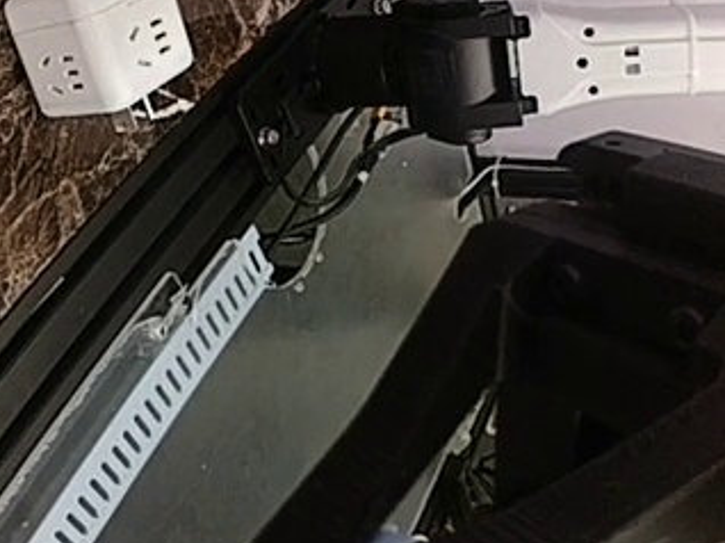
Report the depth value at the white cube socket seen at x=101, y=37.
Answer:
It's roughly 290 mm from the lens.
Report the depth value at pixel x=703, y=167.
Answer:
It's roughly 116 mm from the lens.
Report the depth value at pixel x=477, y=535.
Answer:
It's roughly 79 mm from the lens.
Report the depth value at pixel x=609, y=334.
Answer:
It's roughly 111 mm from the lens.
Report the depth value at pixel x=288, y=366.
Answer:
It's roughly 530 mm from the lens.
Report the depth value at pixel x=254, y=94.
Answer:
It's roughly 457 mm from the lens.
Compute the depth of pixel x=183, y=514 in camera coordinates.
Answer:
About 441 mm from the camera.
